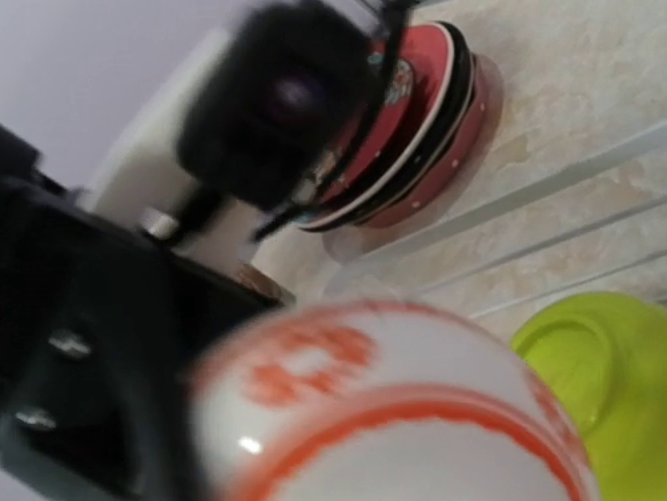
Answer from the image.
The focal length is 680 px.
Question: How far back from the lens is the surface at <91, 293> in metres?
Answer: About 0.157 m

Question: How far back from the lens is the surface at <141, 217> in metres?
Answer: About 0.200 m

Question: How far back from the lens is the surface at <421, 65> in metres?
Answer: About 0.565 m

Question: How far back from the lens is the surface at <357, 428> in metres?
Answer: About 0.119 m

